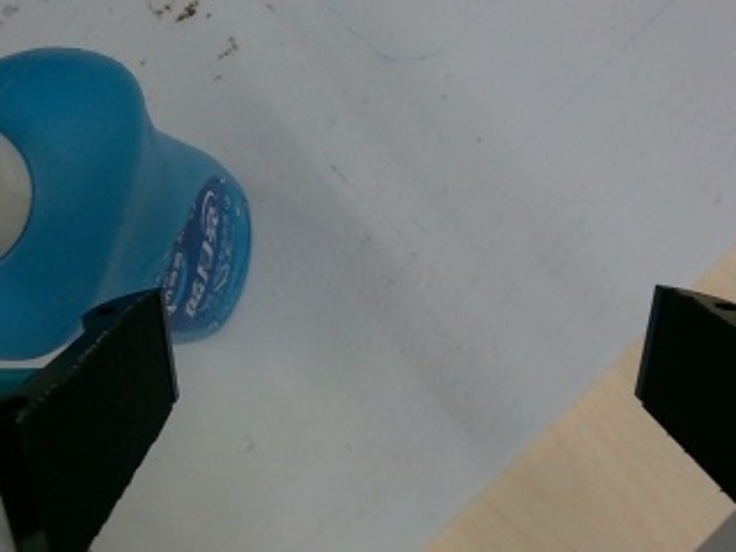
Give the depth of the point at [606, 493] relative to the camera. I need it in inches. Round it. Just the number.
11
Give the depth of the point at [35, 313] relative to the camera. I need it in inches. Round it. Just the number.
4
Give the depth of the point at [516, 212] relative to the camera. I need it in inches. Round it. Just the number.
11
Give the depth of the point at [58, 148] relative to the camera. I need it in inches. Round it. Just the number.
4
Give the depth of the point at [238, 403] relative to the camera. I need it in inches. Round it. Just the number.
11
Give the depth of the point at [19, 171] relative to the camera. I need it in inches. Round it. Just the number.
4
